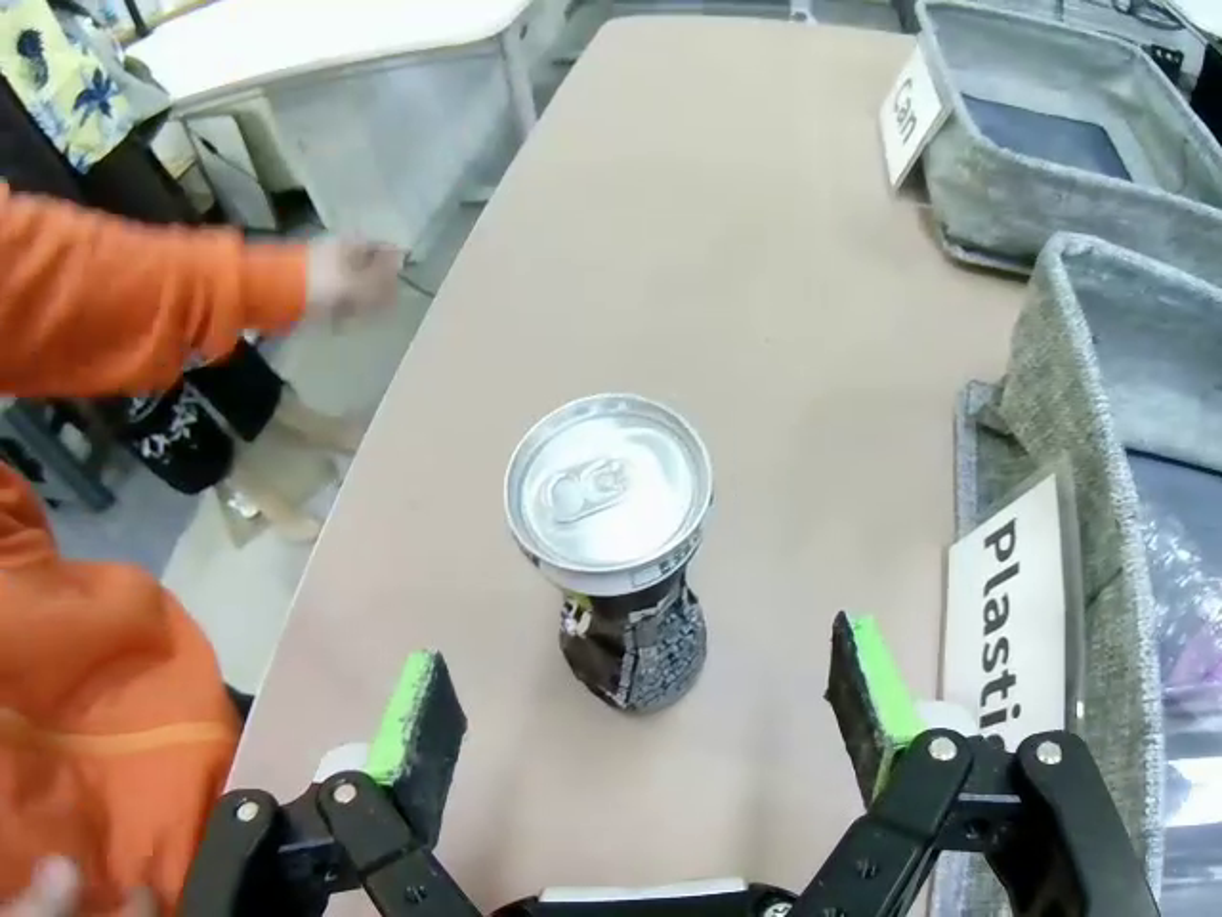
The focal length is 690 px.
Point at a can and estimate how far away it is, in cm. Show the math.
Position in the image: (608, 478)
Opposite edges: (524, 553), (694, 553)
Size in the image = 694 − 524 = 170 px
Real size ≈ 4.2 cm
Distance from the camera = focal length × real size ÷ size in the image = 690 × 4.2 ÷ 170 = 17.0 cm
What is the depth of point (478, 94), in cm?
194.6
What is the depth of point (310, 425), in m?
1.449
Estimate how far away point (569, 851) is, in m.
0.237
